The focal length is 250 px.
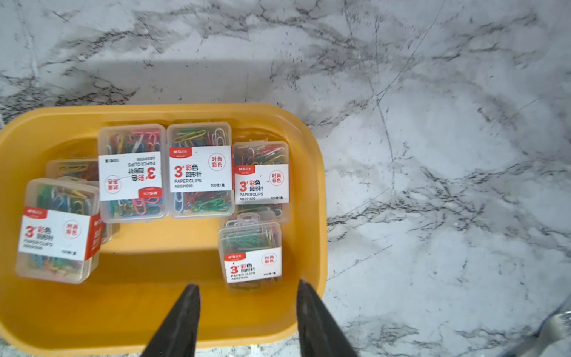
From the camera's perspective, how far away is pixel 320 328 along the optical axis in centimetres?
7.8

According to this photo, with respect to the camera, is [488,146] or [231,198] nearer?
[231,198]

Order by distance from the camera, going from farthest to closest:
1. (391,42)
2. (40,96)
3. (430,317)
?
(430,317) → (391,42) → (40,96)

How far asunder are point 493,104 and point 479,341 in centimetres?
23.2

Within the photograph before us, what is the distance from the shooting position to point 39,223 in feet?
0.549

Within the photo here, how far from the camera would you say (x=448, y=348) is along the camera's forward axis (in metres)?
0.304

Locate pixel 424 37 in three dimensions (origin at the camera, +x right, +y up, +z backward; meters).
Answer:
(0.144, 0.140, -0.282)

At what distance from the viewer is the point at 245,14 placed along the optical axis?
0.242 metres

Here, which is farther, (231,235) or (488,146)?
(488,146)

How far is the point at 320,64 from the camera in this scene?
0.855ft

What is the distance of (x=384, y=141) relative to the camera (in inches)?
10.95

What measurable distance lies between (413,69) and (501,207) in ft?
0.544

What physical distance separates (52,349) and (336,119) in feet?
0.958

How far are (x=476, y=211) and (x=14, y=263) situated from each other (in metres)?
0.422

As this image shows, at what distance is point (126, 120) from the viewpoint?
174mm

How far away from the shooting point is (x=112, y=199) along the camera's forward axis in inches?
6.94

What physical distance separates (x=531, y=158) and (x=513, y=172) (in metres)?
0.025

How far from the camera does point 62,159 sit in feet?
0.619

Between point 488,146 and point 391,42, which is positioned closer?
point 391,42

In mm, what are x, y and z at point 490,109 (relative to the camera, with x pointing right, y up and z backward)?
(215, 71, -301)

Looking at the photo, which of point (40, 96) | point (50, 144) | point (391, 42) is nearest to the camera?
point (50, 144)

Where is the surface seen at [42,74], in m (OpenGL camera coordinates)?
(-0.233, 0.092, -0.205)

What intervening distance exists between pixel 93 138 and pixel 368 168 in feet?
0.856
